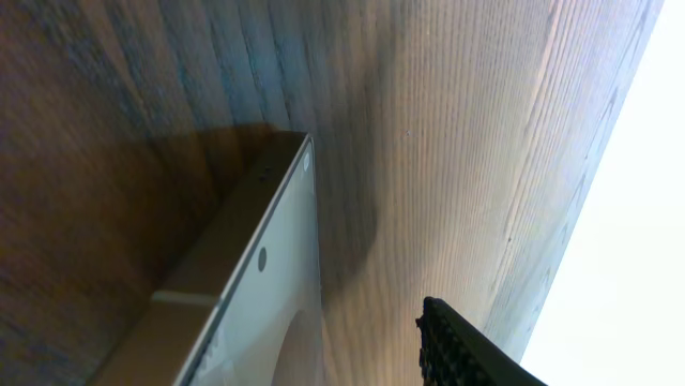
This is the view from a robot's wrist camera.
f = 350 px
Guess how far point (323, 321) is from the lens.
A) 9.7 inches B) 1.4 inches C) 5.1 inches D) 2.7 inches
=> C)
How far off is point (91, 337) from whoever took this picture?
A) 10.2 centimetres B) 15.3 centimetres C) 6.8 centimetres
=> C)
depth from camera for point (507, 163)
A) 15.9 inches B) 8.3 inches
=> B)
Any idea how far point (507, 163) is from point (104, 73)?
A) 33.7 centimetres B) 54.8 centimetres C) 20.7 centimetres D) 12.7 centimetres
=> C)
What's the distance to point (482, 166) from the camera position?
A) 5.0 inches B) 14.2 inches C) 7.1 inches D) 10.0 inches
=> C)
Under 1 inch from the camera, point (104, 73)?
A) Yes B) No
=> B)
